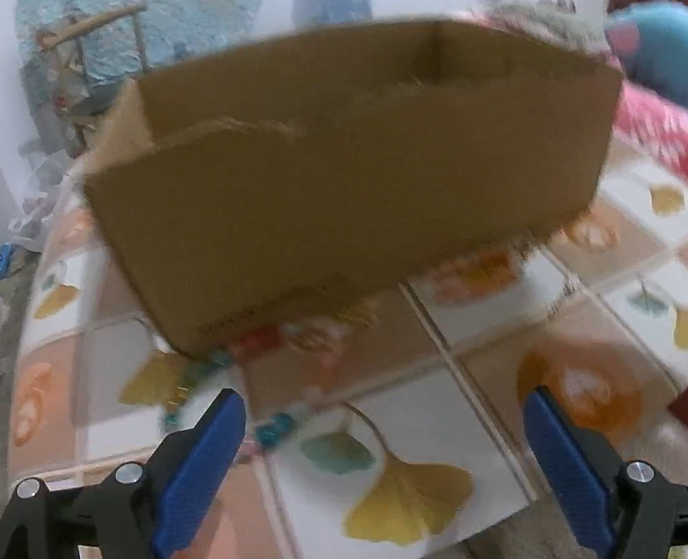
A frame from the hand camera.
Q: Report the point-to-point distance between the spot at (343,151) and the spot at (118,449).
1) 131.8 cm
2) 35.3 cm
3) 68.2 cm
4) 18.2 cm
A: 4
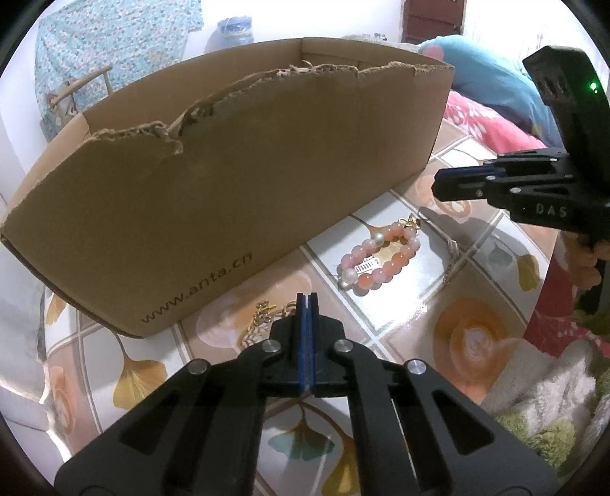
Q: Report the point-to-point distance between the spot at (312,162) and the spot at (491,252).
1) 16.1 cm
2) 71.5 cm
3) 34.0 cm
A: 1
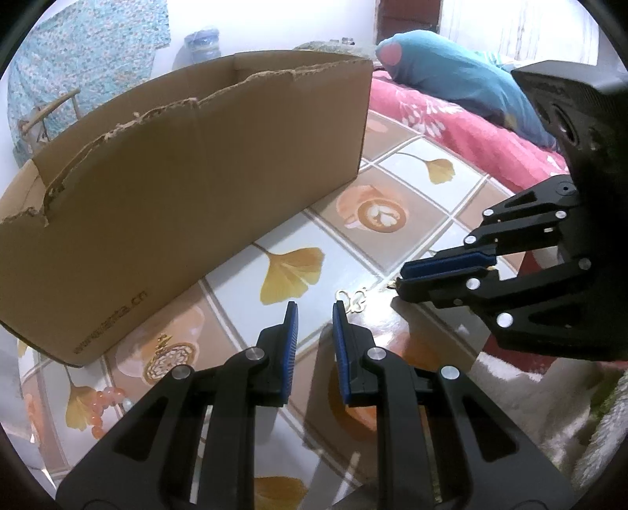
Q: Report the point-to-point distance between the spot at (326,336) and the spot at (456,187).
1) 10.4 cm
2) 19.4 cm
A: 2
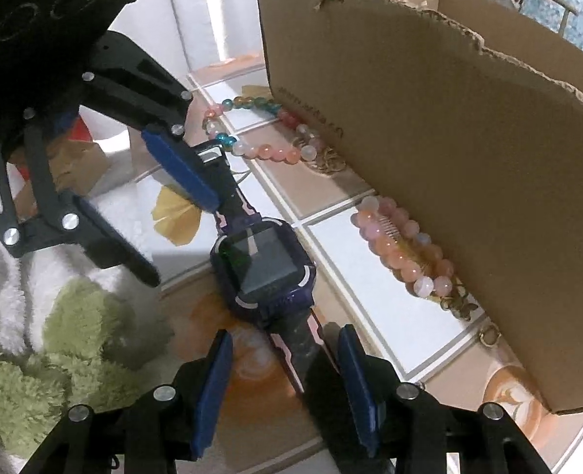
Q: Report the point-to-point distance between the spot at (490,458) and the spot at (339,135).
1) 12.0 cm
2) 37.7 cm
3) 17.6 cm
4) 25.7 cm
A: 3
